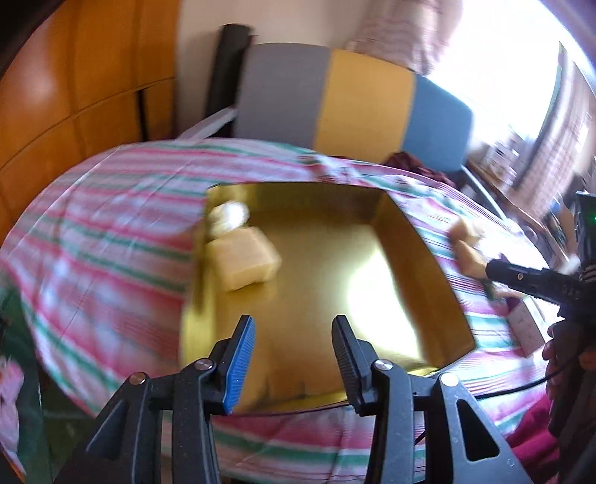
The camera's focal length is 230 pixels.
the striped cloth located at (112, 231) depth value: 11.1 in
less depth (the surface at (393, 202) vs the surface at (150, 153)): the surface at (393, 202)
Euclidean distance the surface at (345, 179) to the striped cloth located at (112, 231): 17.1 in
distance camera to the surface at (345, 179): 16.6 in
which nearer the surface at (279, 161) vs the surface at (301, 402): the surface at (301, 402)
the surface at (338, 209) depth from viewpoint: 14.0 in
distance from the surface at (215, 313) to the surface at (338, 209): 9.6 in
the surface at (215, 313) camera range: 8.9 in
